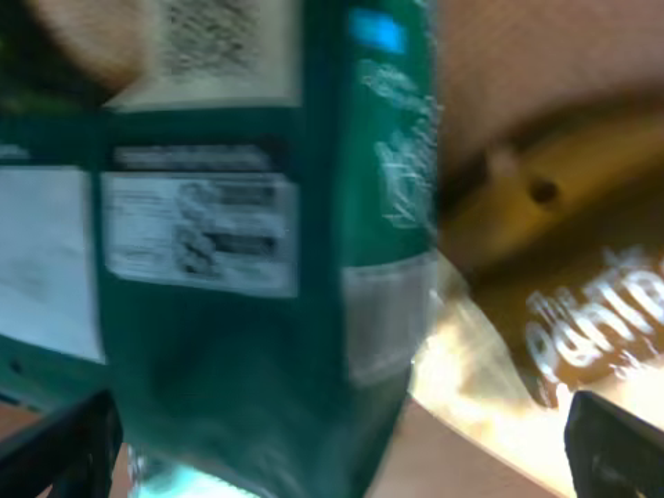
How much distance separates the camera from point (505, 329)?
12.0cm

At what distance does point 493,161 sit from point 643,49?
46 mm

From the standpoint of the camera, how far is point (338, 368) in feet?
0.285

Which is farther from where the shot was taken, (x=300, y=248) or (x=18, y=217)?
(x=18, y=217)

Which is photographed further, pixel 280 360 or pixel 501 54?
pixel 501 54

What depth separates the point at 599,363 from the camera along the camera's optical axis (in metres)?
0.106

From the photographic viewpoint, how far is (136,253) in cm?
9.5

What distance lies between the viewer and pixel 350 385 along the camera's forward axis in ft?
0.291

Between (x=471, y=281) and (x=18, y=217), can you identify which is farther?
(x=471, y=281)

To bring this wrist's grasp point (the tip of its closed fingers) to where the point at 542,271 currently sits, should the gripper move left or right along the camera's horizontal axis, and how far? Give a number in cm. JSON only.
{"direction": "right", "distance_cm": 5.2}

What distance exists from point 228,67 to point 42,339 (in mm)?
87

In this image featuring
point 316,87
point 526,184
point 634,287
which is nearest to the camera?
point 316,87

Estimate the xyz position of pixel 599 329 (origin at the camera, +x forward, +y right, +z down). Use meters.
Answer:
(0.104, 0.063, 0.019)

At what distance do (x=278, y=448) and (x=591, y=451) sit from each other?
0.205ft

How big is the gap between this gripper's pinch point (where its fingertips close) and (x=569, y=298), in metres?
0.061

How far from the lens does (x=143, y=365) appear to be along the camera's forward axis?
4.11 inches

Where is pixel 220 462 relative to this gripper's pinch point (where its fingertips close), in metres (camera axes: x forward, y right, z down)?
(0.010, -0.028, 0.015)

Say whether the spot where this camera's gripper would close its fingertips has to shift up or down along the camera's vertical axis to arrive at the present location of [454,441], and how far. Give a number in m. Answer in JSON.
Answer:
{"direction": "down", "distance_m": 0.039}

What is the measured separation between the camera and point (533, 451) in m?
0.146

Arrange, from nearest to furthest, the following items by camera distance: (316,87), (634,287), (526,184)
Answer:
(316,87) < (634,287) < (526,184)

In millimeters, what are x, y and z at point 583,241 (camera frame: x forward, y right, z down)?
(108, 62, -2)

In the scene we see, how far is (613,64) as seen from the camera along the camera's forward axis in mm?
118

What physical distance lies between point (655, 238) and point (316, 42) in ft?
0.275

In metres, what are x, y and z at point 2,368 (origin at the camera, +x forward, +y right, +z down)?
(0.131, -0.095, 0.034)

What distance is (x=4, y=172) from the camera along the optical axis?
0.106m

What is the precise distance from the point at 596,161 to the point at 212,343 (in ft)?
0.332

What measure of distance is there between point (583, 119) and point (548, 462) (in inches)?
4.31
